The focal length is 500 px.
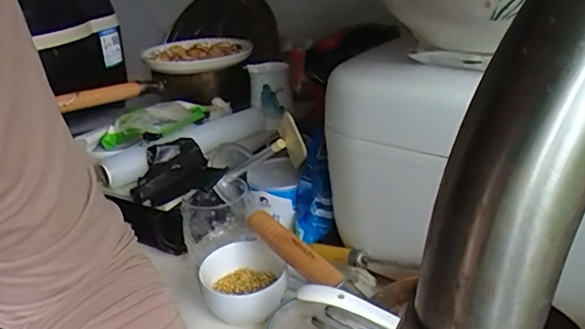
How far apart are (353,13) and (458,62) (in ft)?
1.39

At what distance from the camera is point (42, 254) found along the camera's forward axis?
30.1cm

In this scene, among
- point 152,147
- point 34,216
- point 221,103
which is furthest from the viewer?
point 221,103

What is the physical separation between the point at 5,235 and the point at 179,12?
0.92 metres

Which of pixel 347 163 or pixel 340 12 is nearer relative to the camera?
pixel 347 163

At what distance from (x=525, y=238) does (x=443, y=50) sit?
37.0 cm

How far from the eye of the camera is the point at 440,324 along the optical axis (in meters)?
0.11

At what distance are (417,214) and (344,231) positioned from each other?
123 millimetres

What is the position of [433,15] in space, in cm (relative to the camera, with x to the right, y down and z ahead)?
(11.1, -11.7, 39.6)

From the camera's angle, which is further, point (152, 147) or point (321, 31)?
point (321, 31)

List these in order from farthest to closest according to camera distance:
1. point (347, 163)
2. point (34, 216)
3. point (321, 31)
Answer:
point (321, 31)
point (347, 163)
point (34, 216)

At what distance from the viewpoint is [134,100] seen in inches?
36.72

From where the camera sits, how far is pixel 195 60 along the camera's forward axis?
2.804 ft

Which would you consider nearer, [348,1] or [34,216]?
[34,216]

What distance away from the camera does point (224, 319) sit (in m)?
0.52

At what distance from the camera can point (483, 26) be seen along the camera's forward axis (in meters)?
0.38

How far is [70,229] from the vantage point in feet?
1.01

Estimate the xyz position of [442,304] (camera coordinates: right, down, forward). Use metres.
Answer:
(0.031, 0.029, 0.106)

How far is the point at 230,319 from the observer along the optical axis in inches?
20.29

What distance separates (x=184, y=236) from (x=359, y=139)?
0.26m

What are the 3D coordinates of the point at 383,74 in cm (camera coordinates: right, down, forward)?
(8.3, -8.2, 46.2)

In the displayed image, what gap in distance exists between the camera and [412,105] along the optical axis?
44.0 centimetres
